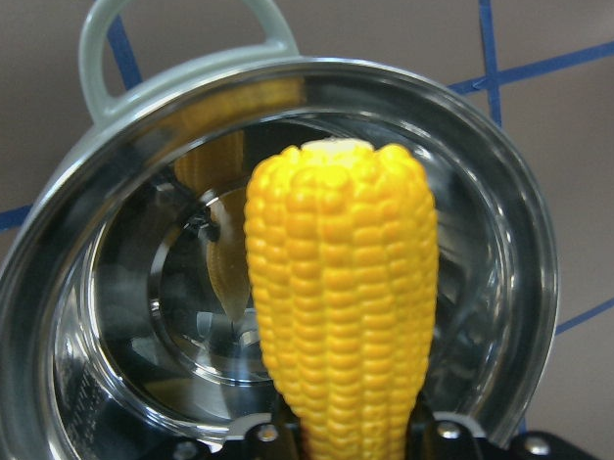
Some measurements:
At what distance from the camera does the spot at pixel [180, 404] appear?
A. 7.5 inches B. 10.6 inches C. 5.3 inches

B

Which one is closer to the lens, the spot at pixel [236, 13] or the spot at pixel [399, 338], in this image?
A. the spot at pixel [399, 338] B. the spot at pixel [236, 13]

A

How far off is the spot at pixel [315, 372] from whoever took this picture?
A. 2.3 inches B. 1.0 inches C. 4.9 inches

C

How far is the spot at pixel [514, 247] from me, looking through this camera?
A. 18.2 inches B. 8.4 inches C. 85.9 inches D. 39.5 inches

B

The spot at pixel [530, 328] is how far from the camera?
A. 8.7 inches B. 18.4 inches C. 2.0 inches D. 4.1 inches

A

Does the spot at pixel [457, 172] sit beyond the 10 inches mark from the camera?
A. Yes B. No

B

